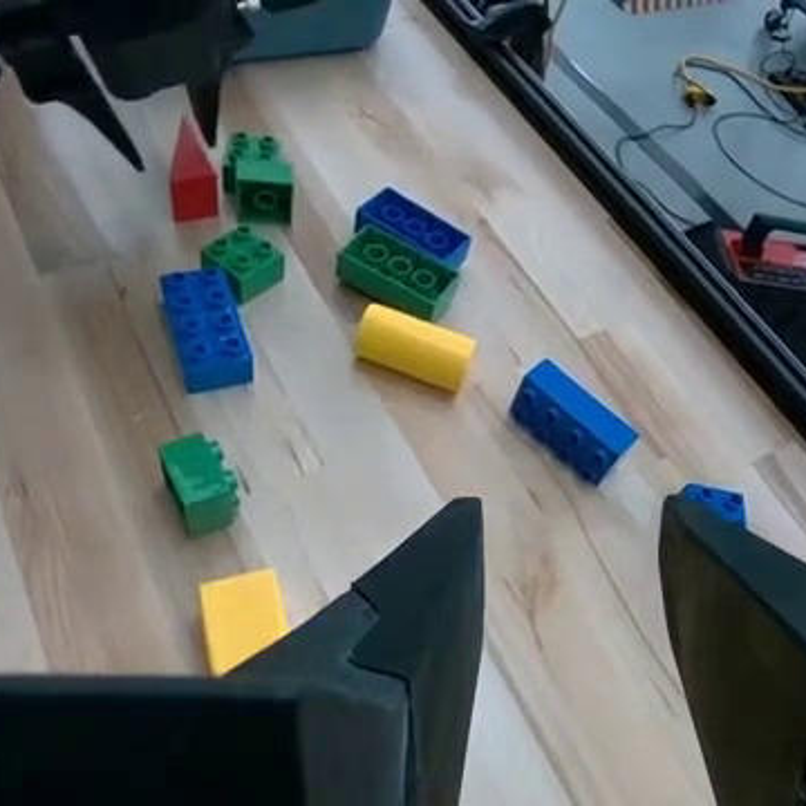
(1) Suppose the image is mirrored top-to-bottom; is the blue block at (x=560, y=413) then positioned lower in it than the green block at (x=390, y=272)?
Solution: no
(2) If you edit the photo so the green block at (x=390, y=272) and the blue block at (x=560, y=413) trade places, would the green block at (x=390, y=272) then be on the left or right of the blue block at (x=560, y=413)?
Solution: right
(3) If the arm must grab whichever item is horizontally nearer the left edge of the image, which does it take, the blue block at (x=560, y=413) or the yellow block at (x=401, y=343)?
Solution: the yellow block
